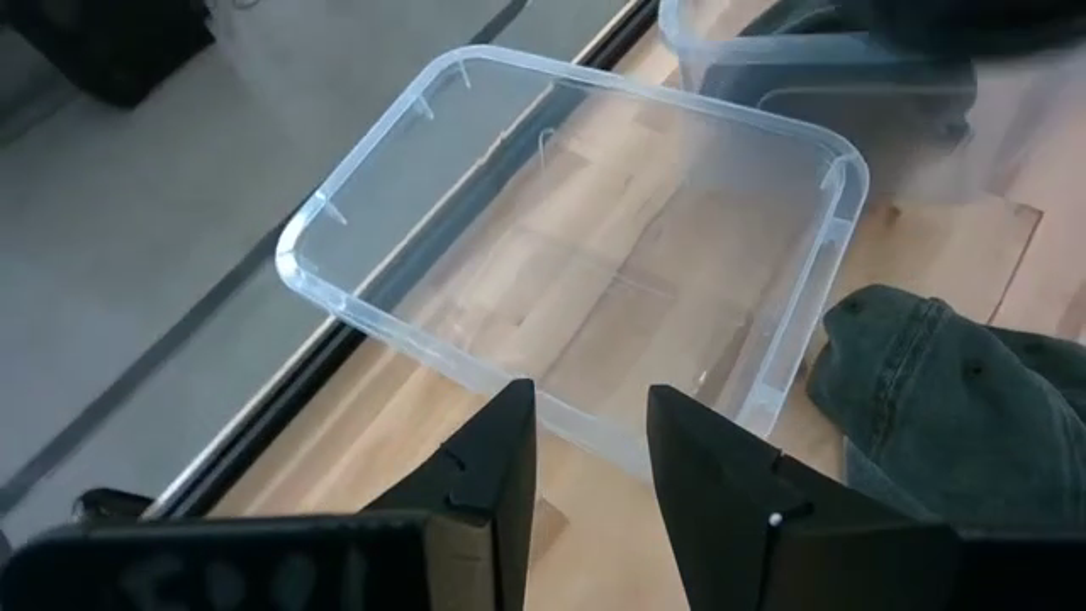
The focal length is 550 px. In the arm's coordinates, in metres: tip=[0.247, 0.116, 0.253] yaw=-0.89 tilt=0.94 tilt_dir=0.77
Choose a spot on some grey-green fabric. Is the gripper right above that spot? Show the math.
Grey-green fabric: at (952, 392)
Where the gripper would land: (624, 580)
Offset right in the image: about 0.168 m
Offset up in the image: about 0.067 m
Image right, in the arm's axes = (cos(yaw), sin(yaw)) = (cos(-0.89), sin(-0.89)) = (0.629, -0.777)
Image up, in the arm's axes = (-sin(yaw), cos(yaw)) = (0.777, 0.629)
Move = offset right * image right + offset up * image up = 0.168 * (0.629, -0.777) + 0.067 * (0.777, 0.629) = (0.158, -0.088) m
Goal = tip + move = (0.247, 0.116) + (0.158, -0.088) = (0.405, 0.028) m
Length of the move = sqrt(0.158^2 + (-0.088)^2) = 0.181 m
Lined up (within 0.02 m)? 0.181 >= 0.02, so no
